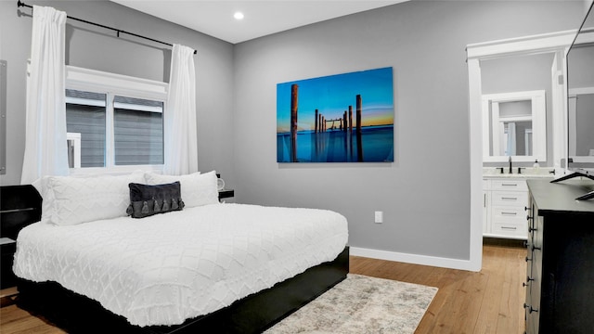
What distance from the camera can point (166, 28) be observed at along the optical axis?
424cm

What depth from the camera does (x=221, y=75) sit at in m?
4.91

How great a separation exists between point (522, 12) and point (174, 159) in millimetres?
3734

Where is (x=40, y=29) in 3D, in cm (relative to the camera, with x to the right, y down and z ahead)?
(-215, -116, 306)

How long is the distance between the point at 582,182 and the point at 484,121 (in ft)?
10.8

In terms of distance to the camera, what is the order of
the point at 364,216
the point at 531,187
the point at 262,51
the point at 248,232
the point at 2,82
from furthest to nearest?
the point at 262,51, the point at 364,216, the point at 2,82, the point at 248,232, the point at 531,187

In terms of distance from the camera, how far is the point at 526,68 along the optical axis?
15.9ft

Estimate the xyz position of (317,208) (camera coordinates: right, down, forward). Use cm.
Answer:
(25, 50, 441)

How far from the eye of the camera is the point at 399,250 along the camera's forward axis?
3.88 m

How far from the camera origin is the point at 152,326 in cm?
169

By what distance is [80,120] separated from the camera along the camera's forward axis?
11.7ft

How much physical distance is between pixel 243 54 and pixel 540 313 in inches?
182

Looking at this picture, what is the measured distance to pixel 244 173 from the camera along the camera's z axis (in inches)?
198

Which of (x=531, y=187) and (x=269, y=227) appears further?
(x=269, y=227)

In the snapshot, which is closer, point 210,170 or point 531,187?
point 531,187

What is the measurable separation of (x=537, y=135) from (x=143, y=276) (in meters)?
5.12

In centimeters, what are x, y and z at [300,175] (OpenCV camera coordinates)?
(4, 11, 454)

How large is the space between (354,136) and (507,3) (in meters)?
1.88

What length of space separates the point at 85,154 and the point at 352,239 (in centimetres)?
294

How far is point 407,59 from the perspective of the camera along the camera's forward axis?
3799 mm

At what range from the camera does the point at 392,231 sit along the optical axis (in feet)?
12.8

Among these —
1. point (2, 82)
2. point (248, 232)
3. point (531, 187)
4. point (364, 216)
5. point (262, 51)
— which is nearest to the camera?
point (531, 187)

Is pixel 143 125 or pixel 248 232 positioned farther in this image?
pixel 143 125
